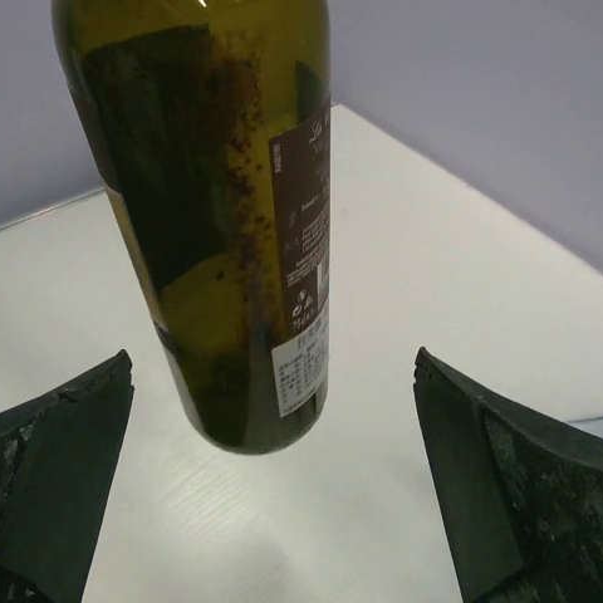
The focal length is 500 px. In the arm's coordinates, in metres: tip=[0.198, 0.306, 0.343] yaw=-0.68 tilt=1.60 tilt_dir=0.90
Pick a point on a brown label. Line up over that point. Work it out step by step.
Brown label: at (302, 150)
Where the gripper would land: (259, 599)
Gap right in the picture ~ 0.005 m
Gap up in the picture ~ 0.026 m
Picture right, in the arm's axes = (cos(yaw), sin(yaw)) = (cos(-0.68), sin(-0.68)) = (0.778, -0.629)
Picture up, in the arm's axes = (-sin(yaw), cos(yaw)) = (0.629, 0.778)
Move = gap right * picture right + gap up * picture up = 0.005 * (0.778, -0.629) + 0.026 * (0.629, 0.778) = (0.020, 0.017) m
New position = tip + move = (0.198, 0.306) + (0.020, 0.017) = (0.218, 0.323) m
Length of the move = sqrt(0.020**2 + 0.017**2) = 0.026 m
Lined up already (within 0.02 m)? 0.026 >= 0.02, so no
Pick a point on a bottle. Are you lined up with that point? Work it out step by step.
Bottle: at (201, 97)
Where the gripper would land: (259, 599)
Gap right in the picture ~ -0.018 m
Gap up in the picture ~ 0.019 m
Picture right, in the arm's axes = (cos(yaw), sin(yaw)) = (cos(-0.68), sin(-0.68)) = (0.778, -0.629)
Picture up, in the arm's axes = (-sin(yaw), cos(yaw)) = (0.629, 0.778)
Move = gap right * picture right + gap up * picture up = -0.018 * (0.778, -0.629) + 0.019 * (0.629, 0.778) = (-0.002, 0.026) m
New position = tip + move = (0.198, 0.306) + (-0.002, 0.026) = (0.196, 0.332) m
Length of the move = sqrt((-0.002)**2 + 0.026**2) = 0.026 m
Lined up (within 0.02 m)? 0.026 >= 0.02, so no
